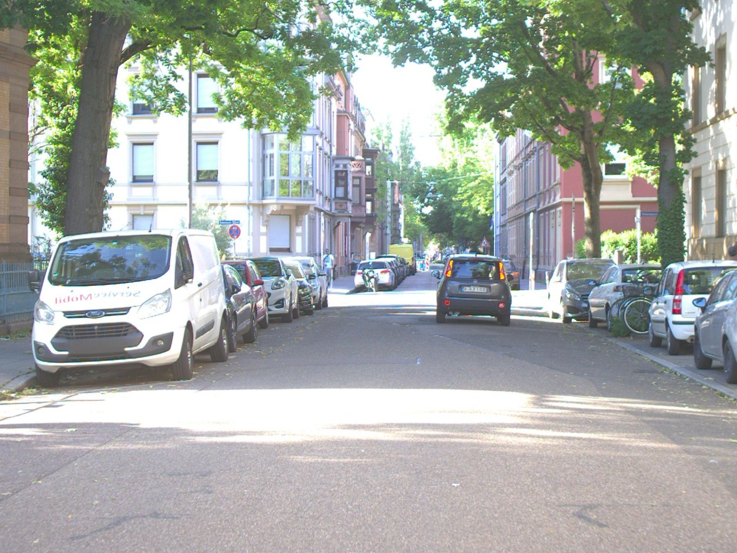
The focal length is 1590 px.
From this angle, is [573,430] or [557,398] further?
[557,398]

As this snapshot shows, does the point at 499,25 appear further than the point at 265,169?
No

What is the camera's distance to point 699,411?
640 inches

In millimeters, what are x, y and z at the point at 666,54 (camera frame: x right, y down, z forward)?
(5587, -4136, 29882)

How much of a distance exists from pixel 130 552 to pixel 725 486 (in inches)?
176

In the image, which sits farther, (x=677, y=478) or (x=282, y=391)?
(x=282, y=391)

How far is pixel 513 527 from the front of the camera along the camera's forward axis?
8829mm

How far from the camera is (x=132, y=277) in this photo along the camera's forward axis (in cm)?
1994

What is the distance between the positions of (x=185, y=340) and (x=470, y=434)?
699cm

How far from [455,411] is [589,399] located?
7.64 ft

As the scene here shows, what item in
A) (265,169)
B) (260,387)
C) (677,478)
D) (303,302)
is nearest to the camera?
(677,478)

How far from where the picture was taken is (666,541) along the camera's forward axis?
28.2 ft

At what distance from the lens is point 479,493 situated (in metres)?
10.0

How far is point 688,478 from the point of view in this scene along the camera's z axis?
1108cm

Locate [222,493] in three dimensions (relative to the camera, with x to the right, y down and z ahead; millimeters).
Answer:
(-923, 1364, 10029)

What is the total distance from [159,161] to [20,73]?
3465 centimetres

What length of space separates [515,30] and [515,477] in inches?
1284

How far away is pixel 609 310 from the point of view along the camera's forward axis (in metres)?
35.4

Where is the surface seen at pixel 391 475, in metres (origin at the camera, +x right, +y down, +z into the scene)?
(0.16, 1.35, 10.82)

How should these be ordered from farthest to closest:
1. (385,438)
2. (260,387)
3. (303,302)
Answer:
(303,302), (260,387), (385,438)

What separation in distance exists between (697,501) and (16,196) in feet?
111

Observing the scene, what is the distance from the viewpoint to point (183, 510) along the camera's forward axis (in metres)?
9.38

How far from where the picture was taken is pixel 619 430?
45.9 feet
